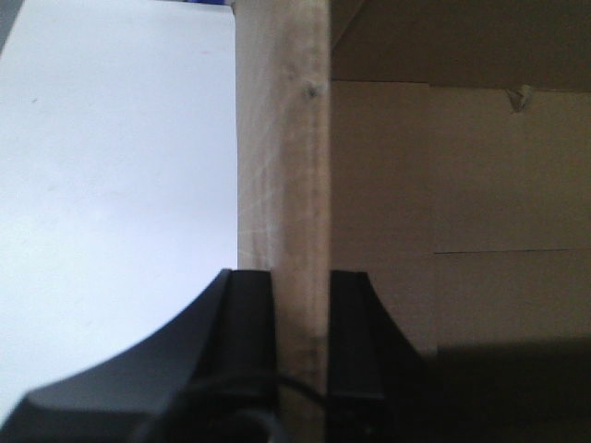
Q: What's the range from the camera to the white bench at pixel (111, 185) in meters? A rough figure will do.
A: The z-distance from the camera to the white bench at pixel (111, 185) is 0.48 metres.
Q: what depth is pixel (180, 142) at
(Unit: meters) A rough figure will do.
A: Pixel (180, 142) appears at a camera distance of 0.50 metres.
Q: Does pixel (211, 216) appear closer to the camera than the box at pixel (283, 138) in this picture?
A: Nope.
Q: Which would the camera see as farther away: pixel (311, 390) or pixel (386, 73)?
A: Given pixel (311, 390) and pixel (386, 73), the farther one from the lens is pixel (386, 73).
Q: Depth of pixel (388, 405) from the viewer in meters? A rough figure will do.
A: Pixel (388, 405) is at a depth of 0.07 metres.
